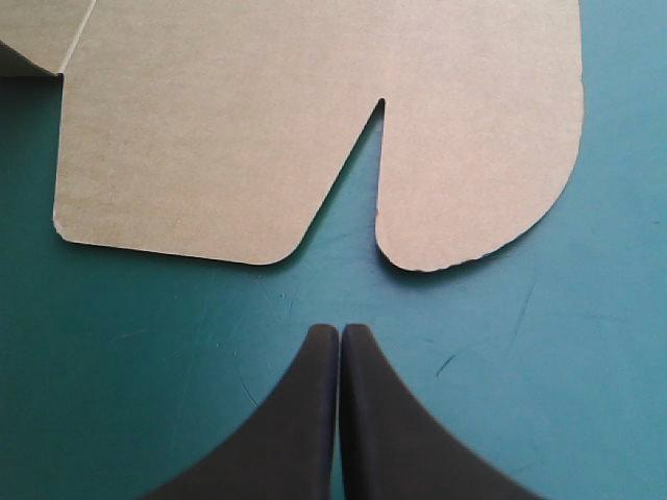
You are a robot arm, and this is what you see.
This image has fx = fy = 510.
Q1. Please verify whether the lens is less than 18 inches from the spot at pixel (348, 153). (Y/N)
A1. Y.

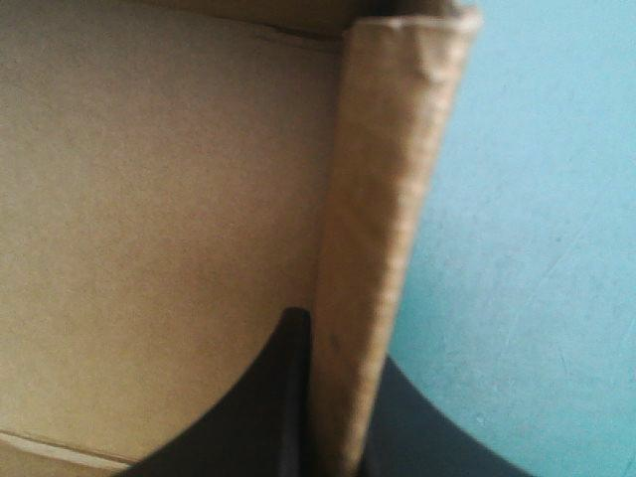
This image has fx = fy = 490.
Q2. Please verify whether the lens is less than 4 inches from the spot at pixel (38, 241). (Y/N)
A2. N.

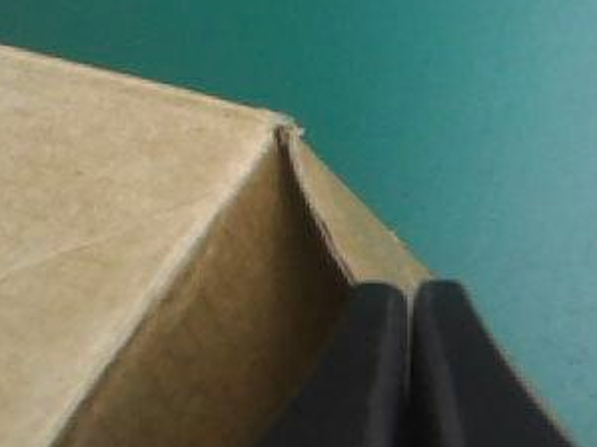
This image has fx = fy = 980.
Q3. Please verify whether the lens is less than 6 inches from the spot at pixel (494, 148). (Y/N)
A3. N.

